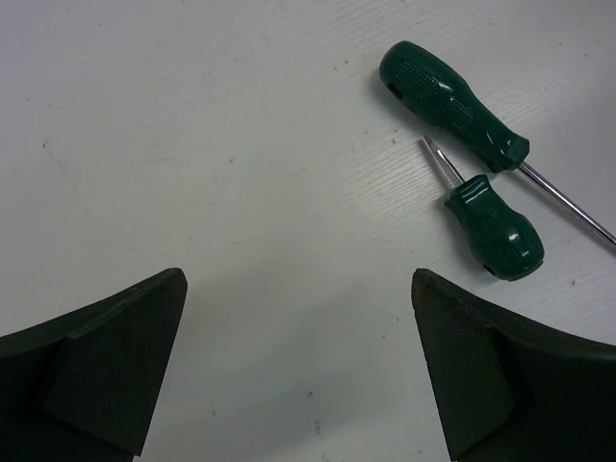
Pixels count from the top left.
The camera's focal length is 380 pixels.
Which gripper side, right or left, should face away from the stubby screwdriver at (505, 244) for a sideways push, as the camera sees it?
=> left
If you swept your eyes down from the top edge of the picture, which of the stubby screwdriver at (505, 244) or the long screwdriver at (428, 87) would you come to first?
=> the long screwdriver
